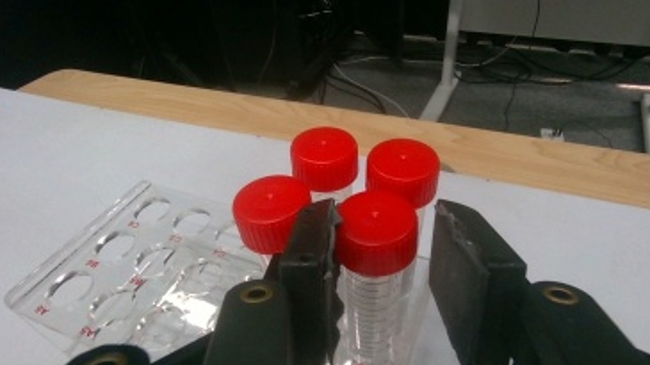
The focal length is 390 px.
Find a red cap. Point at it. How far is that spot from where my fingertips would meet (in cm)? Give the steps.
Where the fingertips would meet: at (377, 235), depth ≈ 11.2 cm
Red cap: at (269, 202), depth ≈ 8.5 cm
Forward = object depth - fingertip depth = 8.5 - 11.2 = -2.7 cm
Right of the fingertips ≈ -2.6 cm
Down from the fingertips ≈ -0.9 cm
Total distance = √(forward² + right² + down²) = √((-2.7)² + (-2.6)² + (-0.9)²) = 3.9 cm
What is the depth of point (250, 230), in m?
0.083
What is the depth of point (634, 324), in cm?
20.2
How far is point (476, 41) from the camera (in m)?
1.904
